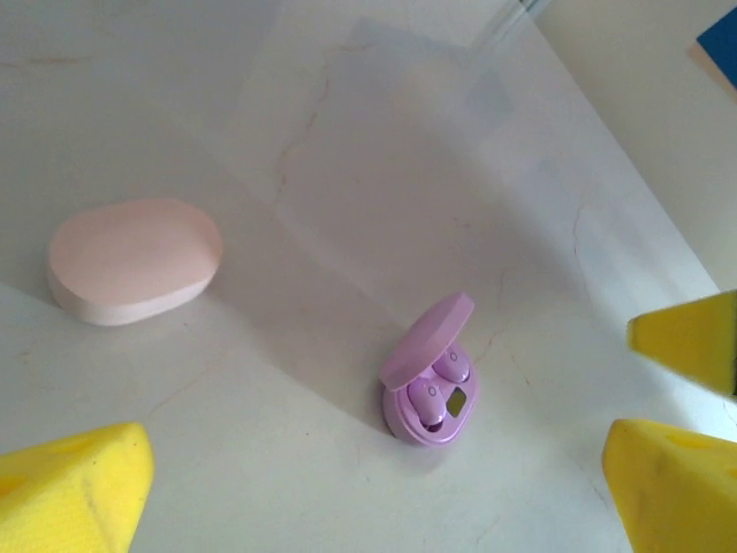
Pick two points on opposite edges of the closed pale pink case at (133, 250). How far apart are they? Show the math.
Actual size ≈ 4.3 cm
Opposite edges: (123, 203), (147, 318)
Apparent size = √((147 - 123)² + (318 - 203)²) = 117 px
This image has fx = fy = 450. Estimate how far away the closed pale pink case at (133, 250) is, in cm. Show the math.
Depth = focal length · actual size / apparent size = 450 · 4.3 / 117 = 16.5 cm
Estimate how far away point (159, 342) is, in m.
0.173
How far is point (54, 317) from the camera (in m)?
0.158
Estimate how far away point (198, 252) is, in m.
0.172
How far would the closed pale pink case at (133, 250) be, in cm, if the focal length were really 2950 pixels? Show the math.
Depth = focal length · actual size / apparent size = 2950 · 4.3 / 117 = 108.4 cm
